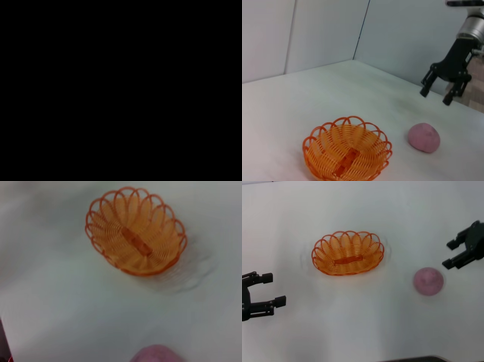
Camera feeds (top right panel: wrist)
Query: What's the distance to the basket at (347, 151) from the camera position, in inches?
Result: 15.1 inches
Query: the surface at (262, 72) further from lens than the surface at (427, 162)
Result: yes
Query: The peach at (424, 137) — depth, in inches?
Result: 18.0 inches
